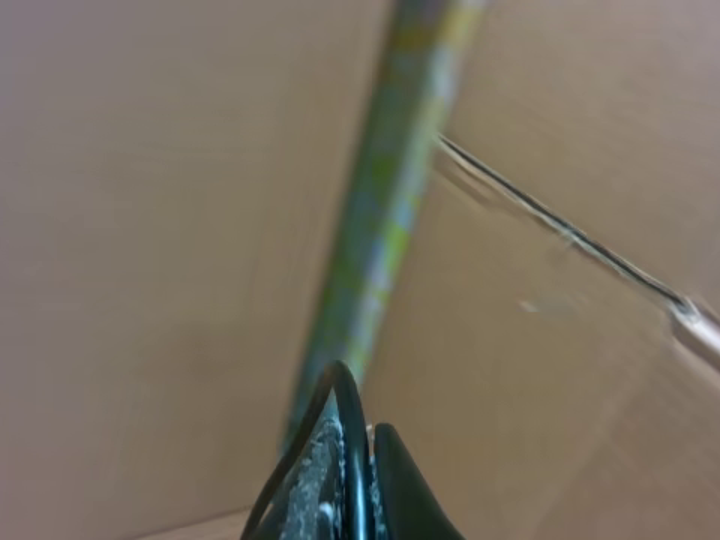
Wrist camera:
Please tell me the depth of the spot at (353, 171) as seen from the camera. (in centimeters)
It's roughly 38.3 cm from the lens.
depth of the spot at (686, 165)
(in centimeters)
Maybe 21.8 cm.
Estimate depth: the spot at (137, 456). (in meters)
Around 0.445 m.
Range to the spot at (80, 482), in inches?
I'd estimate 17.1 in.
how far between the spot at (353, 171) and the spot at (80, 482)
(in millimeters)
Close to 364 mm.
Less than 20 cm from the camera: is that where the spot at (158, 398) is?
no
